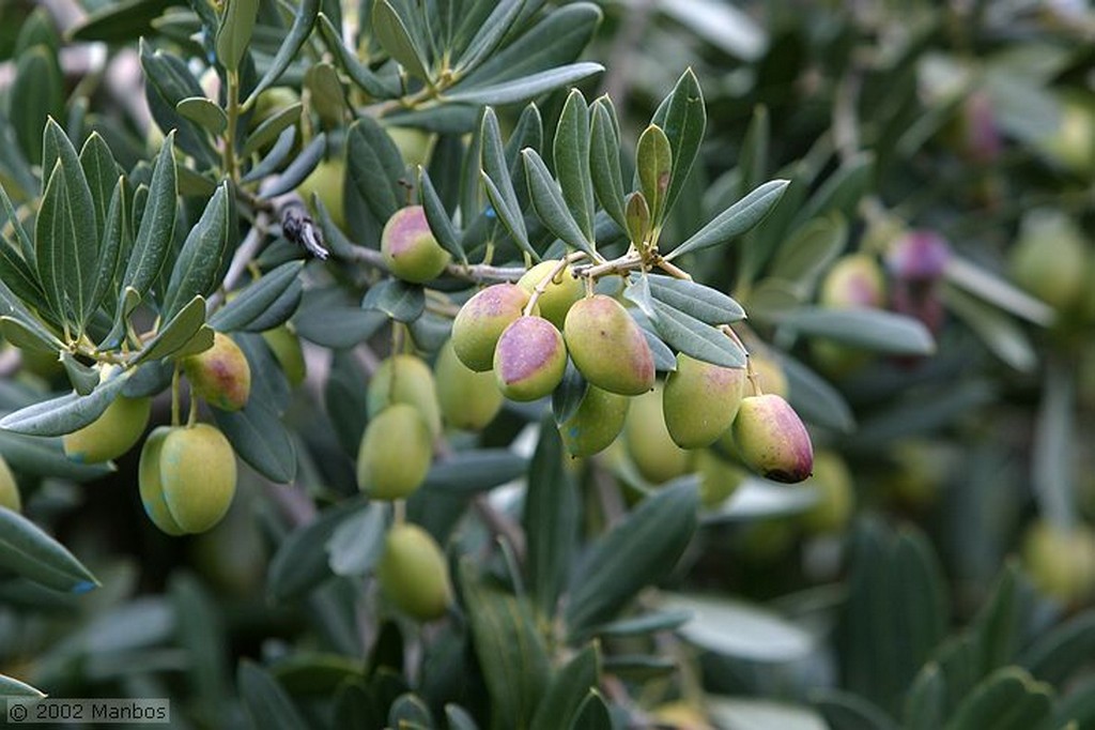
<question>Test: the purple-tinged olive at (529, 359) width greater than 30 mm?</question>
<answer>no</answer>
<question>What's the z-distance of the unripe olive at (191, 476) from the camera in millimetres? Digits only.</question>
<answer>453</answer>
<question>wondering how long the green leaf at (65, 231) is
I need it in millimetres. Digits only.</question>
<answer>42</answer>
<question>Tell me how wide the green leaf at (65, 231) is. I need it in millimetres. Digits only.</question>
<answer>12</answer>
